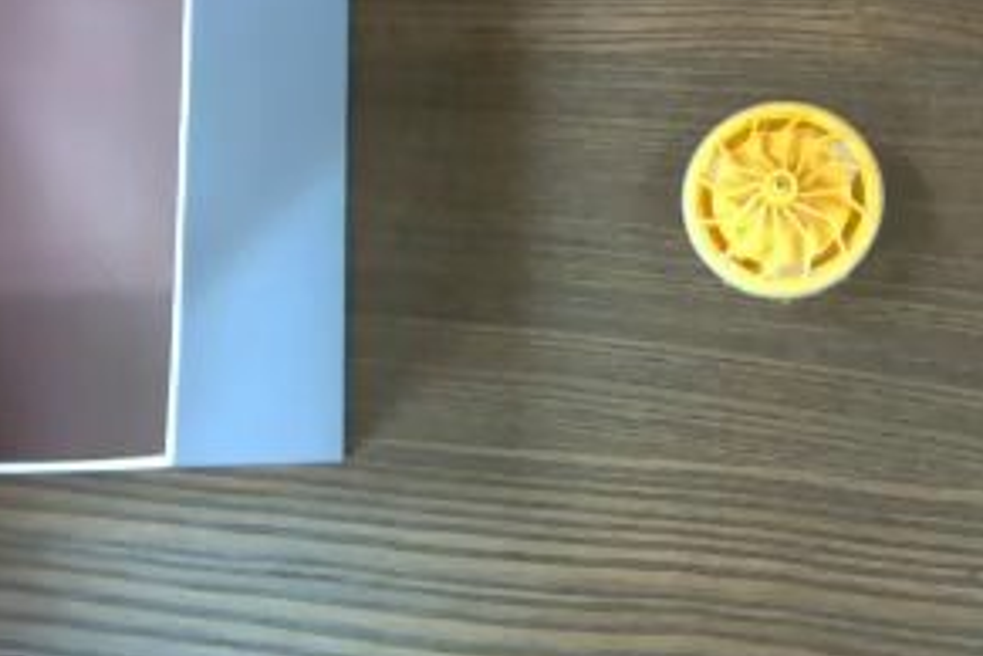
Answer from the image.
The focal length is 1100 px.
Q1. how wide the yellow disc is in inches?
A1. I'd say 2.0 inches.

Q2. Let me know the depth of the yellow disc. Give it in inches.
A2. The camera is 11.2 inches from the yellow disc.

